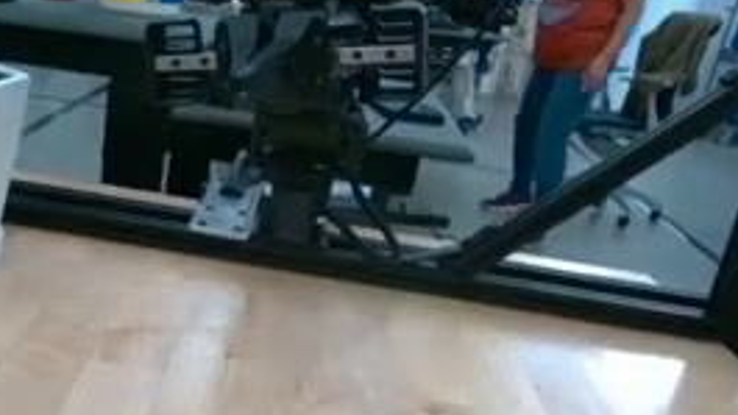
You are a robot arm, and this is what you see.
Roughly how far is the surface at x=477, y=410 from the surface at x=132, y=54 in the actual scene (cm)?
67.7 cm

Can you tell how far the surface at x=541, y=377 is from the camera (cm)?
64.1 cm

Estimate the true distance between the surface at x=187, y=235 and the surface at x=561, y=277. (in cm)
32.4 cm

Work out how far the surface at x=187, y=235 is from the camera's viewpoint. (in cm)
74.7 cm

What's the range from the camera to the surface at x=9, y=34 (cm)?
105.2 cm

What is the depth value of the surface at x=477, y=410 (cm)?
56.4 cm

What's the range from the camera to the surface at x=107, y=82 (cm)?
107.8 cm

